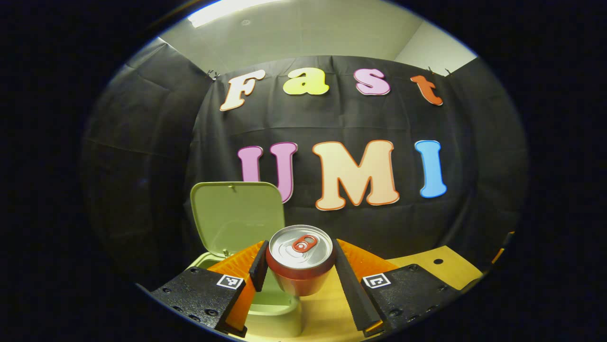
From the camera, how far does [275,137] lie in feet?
2.078

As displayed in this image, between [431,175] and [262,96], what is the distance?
35.83 inches

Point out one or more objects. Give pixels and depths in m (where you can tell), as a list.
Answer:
- pop can [299,259]: 0.107 m
- pale green garbage bin [273,308]

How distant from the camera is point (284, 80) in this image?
655mm

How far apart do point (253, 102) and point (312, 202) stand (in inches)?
24.40

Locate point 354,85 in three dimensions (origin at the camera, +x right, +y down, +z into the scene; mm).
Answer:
(250, -495, 599)

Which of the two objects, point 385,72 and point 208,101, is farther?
point 208,101

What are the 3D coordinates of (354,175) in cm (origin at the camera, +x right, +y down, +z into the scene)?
(19.9, 0.8, 56.6)

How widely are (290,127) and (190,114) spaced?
24.68 inches

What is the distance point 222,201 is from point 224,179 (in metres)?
0.517

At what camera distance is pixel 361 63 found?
584 mm

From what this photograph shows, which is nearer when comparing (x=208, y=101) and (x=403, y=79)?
(x=403, y=79)

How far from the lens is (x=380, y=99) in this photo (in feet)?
1.859

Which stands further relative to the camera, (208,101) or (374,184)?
(208,101)

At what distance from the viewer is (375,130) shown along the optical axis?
564mm

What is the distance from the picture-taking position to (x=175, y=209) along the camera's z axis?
0.557 metres

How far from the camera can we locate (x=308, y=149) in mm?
603

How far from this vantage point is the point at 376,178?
0.548 m
